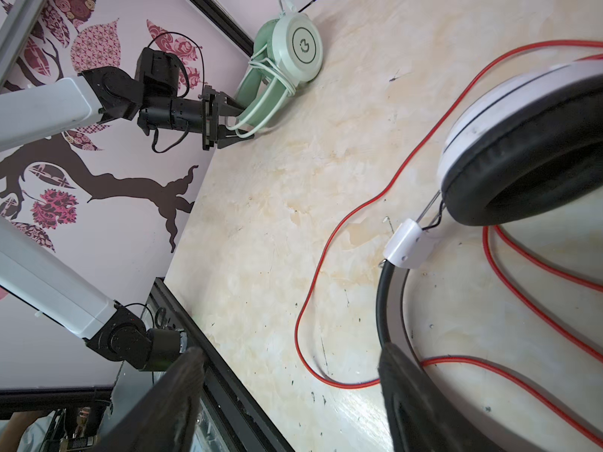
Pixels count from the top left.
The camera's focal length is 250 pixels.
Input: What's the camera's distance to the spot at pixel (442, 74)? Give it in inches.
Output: 10.9 inches
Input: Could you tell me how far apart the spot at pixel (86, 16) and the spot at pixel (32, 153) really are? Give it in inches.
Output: 12.7 inches
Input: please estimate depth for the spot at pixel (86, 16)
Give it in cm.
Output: 54.3 centimeters
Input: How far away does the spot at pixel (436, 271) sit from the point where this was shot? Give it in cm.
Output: 22.3 centimeters
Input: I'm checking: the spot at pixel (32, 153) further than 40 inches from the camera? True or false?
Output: false
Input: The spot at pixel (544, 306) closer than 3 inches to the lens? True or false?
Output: false
